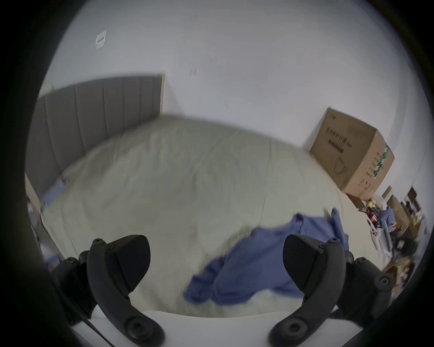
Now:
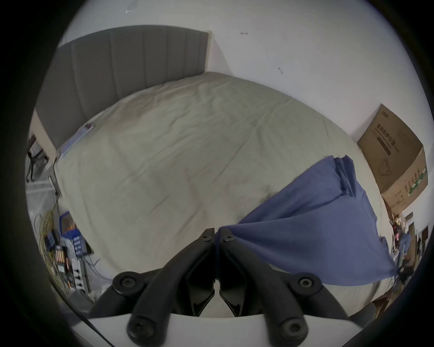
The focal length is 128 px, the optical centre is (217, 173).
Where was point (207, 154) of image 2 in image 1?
[152, 205]
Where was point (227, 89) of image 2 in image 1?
[175, 134]
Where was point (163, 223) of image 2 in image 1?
hidden
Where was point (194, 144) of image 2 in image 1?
[142, 197]
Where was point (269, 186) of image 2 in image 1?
[198, 223]
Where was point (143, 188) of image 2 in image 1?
[112, 234]
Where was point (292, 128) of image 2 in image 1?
[230, 164]
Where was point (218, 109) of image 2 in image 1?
[163, 160]
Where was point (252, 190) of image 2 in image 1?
[184, 228]
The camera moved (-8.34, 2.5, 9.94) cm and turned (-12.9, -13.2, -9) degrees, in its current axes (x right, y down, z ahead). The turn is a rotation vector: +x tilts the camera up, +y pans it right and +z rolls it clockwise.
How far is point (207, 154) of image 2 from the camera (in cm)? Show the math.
In image 1: (152, 205)
Lens distortion: too large to triangulate
Depth ≈ 25.0 cm
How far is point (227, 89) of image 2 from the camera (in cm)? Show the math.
In image 1: (175, 134)
Lens distortion: too large to triangulate
Depth ≈ 54.4 cm
